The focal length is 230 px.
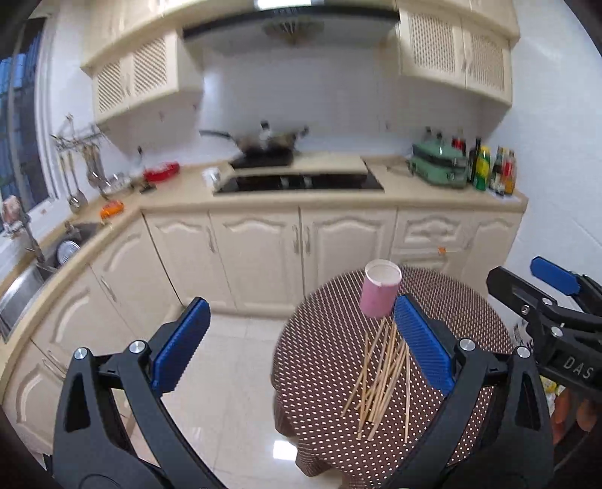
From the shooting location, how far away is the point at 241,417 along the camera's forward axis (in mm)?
767

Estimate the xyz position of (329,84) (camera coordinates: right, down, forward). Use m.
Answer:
(0.151, -0.826, 1.104)

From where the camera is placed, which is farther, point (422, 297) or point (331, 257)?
point (331, 257)

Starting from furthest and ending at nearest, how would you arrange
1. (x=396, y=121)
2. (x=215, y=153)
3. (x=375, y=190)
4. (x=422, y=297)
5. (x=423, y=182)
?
(x=215, y=153) → (x=396, y=121) → (x=423, y=182) → (x=375, y=190) → (x=422, y=297)

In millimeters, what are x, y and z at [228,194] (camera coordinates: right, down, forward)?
(-313, -162, 947)

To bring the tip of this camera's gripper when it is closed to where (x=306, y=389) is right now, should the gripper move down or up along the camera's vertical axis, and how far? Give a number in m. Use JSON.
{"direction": "down", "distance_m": 0.241}

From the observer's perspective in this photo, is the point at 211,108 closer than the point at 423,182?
No

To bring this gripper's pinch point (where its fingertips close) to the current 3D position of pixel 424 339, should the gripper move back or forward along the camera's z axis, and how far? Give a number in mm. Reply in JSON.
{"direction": "back", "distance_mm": 48}

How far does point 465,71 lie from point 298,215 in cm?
111.5

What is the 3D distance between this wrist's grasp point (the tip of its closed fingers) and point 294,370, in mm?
335

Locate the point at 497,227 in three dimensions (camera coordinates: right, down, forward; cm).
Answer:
(98.7, -2.9, 86.6)

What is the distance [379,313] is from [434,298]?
0.167 m

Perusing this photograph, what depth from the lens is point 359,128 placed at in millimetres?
1223

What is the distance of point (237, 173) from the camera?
970mm

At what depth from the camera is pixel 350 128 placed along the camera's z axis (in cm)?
122.7

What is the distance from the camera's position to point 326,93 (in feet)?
3.709

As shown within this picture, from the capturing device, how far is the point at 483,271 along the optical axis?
101.1 centimetres

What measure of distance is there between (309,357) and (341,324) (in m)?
0.107

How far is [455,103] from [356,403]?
5.153ft

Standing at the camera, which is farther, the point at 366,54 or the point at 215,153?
the point at 215,153

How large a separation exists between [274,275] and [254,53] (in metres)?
1.237

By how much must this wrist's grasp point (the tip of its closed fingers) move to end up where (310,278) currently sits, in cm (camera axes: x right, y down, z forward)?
(4.1, 17.9, 95.0)

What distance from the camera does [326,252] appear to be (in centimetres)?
99.9

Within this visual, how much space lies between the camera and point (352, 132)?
123.8cm

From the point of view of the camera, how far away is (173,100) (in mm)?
1152

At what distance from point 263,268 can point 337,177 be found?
54.3 centimetres

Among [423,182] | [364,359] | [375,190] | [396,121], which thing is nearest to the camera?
[364,359]
